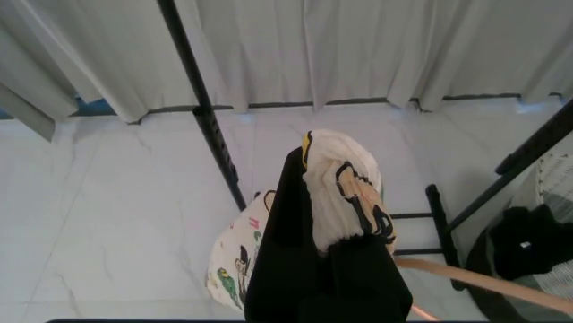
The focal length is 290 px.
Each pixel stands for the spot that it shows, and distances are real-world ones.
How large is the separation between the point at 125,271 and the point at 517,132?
1.833 metres

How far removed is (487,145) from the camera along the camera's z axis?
134.2cm

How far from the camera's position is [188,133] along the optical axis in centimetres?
145.7

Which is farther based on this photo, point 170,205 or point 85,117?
point 85,117

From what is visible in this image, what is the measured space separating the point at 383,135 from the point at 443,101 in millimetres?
398

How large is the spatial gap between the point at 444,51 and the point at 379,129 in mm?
423

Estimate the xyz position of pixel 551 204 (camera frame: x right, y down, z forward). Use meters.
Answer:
(0.819, 0.125, 0.885)

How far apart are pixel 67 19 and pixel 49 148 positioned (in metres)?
0.705

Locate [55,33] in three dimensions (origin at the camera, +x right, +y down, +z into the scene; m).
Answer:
(-0.830, -0.471, 1.043)

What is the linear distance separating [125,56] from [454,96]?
1.573 meters

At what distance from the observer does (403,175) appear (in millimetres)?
1279

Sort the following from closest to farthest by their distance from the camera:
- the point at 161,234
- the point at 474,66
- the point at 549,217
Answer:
the point at 549,217
the point at 161,234
the point at 474,66

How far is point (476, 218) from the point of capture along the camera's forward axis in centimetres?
115.3

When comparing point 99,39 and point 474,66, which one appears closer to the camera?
point 99,39

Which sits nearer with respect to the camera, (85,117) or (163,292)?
(163,292)

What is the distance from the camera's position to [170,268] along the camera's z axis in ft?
3.645

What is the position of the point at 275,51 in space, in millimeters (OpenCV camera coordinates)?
(-41, -498, 1295)

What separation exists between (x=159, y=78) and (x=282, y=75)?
1.933ft

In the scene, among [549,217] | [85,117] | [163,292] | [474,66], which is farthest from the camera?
[85,117]

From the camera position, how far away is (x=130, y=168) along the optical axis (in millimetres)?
1364

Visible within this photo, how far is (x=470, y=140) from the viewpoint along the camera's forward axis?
1362 mm

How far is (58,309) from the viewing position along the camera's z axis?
1050mm

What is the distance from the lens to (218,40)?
47.97 inches
